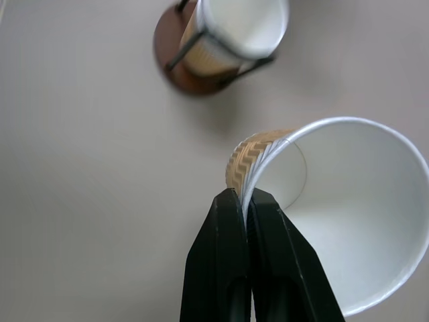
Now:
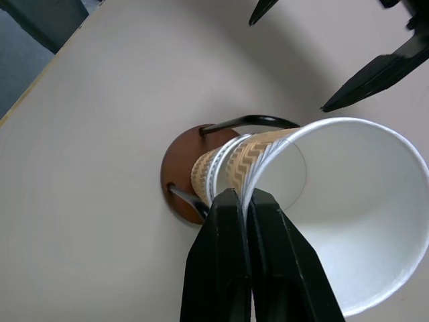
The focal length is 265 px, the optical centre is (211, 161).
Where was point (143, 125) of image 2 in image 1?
out of view
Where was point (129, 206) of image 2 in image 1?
[143, 84]
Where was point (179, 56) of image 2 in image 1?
out of view
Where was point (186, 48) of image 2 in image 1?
out of view
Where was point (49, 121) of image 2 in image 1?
[35, 11]
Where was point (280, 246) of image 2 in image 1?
on the gripper
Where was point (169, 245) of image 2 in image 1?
[190, 114]
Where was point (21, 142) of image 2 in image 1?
[16, 39]
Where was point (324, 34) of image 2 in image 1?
out of view
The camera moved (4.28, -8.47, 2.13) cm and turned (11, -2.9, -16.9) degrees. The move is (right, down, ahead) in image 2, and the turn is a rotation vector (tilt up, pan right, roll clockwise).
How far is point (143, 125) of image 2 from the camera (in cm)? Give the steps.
Same point in image 1: out of view, so can't triangulate
Estimated depth ≈ 25.9 cm
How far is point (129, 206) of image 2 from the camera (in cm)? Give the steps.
Same point in image 1: (143, 84)
Lens distortion: small
With the camera's turn undone = (143, 84) rotated by (-11, 2.9, 16.9) degrees = (176, 123)
Disparity in y = 123 - 206 = -83 px
Pixels from centre = 123 - 161 = -38 px
Depth = (focal length × move down - pixels from centre × move ahead) / disparity = (265 × (-8.47) - (-38) × 2.13) / (-83) = (-2244.55 - (-80.94)) / (-83) = -2163.61 / (-83) = 26.1 cm
